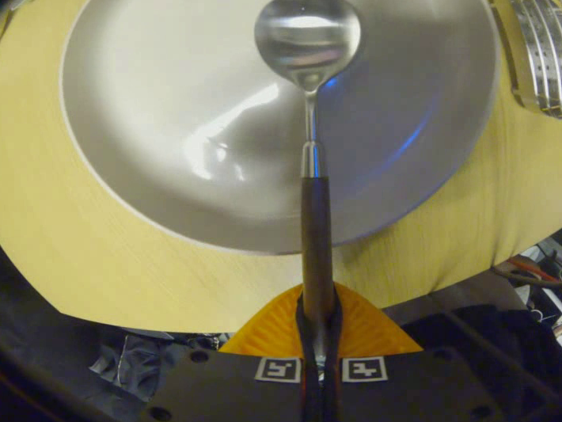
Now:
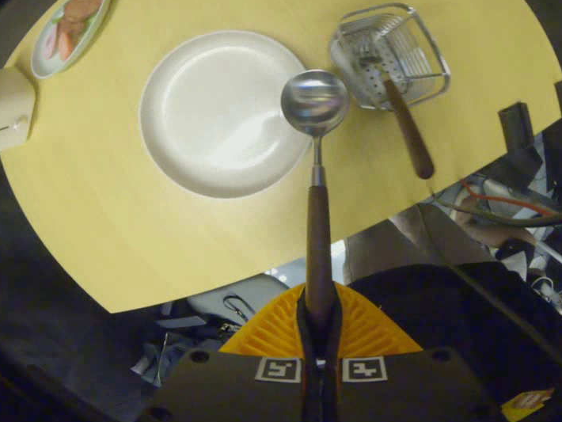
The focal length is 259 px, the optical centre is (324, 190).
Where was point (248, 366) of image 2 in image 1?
on the gripper
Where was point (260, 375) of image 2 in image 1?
on the gripper
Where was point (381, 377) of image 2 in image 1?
on the gripper
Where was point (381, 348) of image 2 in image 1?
on the gripper
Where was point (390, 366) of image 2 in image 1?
on the gripper
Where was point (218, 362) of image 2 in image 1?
on the gripper
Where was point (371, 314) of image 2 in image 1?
on the gripper
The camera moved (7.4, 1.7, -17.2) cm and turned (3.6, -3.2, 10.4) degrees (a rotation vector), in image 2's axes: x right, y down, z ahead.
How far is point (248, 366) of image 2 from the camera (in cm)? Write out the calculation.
Same point in image 1: it moves with the camera, so can't triangulate
Estimated depth: about 6.1 cm
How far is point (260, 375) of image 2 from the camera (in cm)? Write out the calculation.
Same point in image 1: it moves with the camera, so can't triangulate
Estimated depth: about 5.7 cm
